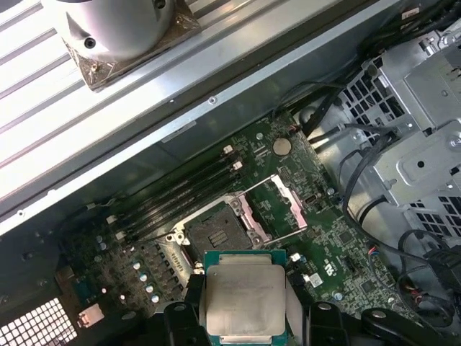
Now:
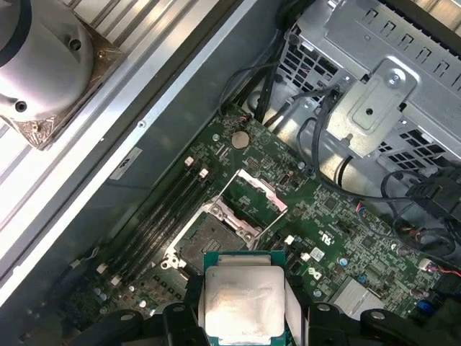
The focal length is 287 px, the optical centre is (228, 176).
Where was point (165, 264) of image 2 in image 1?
[170, 237]
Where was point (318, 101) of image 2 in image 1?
[368, 136]
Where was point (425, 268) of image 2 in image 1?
hidden
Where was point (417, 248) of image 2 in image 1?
[414, 309]
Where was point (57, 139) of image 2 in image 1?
[110, 85]
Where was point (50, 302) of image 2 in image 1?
[56, 233]
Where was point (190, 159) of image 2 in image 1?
[229, 148]
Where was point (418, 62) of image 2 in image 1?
out of view
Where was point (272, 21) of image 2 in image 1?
[356, 46]
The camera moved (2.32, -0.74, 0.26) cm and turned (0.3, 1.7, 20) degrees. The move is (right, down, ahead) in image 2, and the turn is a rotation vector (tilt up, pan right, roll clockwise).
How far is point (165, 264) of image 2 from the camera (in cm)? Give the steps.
In image 1: (170, 237)
Lens distortion: small
Without the rotation = (170, 237) rotated by (-0.3, -1.7, -20) degrees = (186, 257)
Shift in x = 186 − 165 = 21 px
Pixels from centre = 186 − 228 = -42 px
Depth = (focal length × move right − pixels from centre × move ahead) / shift = (287 × 2.32 − (-42) × 0.26) / 21 = (665.84 − (-10.92)) / 21 = 676.76 / 21 = 32.2 cm
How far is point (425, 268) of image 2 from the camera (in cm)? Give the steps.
In image 1: hidden, so can't triangulate
Depth by eye ≈ 30.5 cm
